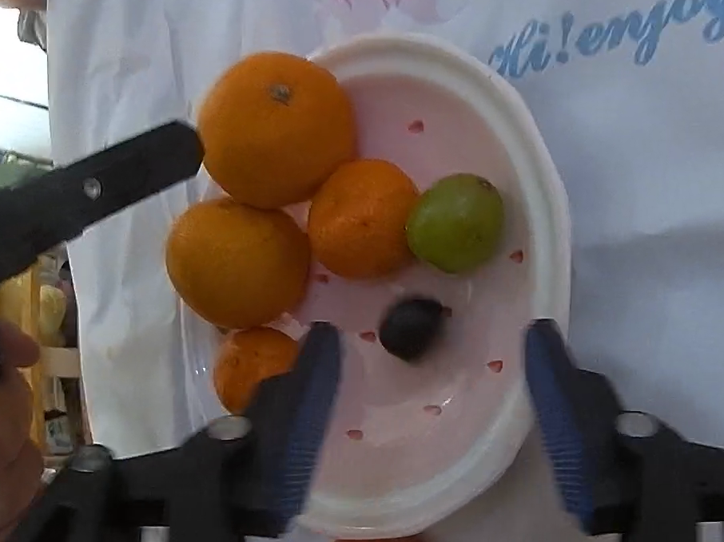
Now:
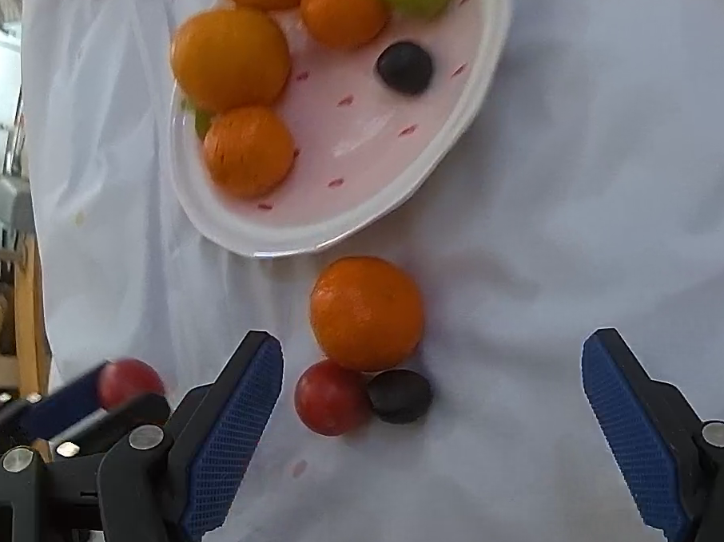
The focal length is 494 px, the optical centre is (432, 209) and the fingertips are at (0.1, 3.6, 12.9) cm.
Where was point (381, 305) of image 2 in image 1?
out of view
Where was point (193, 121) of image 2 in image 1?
[200, 319]
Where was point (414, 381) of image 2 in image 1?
out of view
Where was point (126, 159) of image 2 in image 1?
[148, 309]
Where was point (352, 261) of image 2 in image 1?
out of view
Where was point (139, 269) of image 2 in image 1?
[168, 434]
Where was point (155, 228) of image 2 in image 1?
[179, 400]
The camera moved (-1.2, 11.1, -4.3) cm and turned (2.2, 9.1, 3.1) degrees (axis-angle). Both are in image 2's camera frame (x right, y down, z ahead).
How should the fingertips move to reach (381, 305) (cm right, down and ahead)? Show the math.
In image 1: out of view, so can't triangulate
Depth by eye ≈ 16.8 cm
Right of the camera = (x − centre x) × depth ÷ focal length = (381 − 432) × 16.8 ÷ 494 = -1.7 cm
Down from the camera = (y − centre y) × depth ÷ focal length = (305 − 209) × 16.8 ÷ 494 = 3.3 cm
Offset = (right, down, depth) − fingertips = (-1.7, 3.3, 16.8) − (0.1, 3.6, 12.9) = (-1.8, -0.3, 3.9) cm
Between the fingers? no
